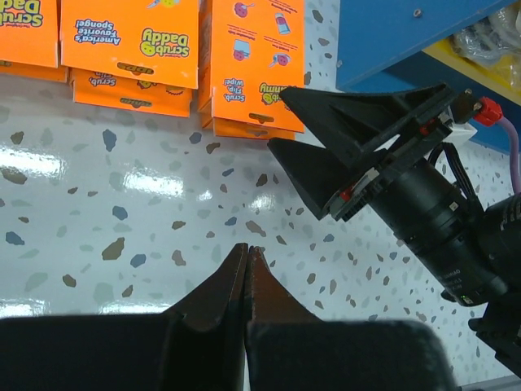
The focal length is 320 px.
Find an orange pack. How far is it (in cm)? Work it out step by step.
Pixel: (140, 40)
Edge pixels: (62, 44), (197, 44)
Size in pixels = 197 - 62 = 135 px
Actual size ≈ 10.3 cm
Depth = focal length * actual size / size in pixels = 320 * 10.3 / 135 = 24.4 cm
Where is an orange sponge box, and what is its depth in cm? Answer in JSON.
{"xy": [252, 42], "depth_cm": 30.5}
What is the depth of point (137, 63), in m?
0.251
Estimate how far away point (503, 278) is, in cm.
21.0
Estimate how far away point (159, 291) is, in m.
0.328
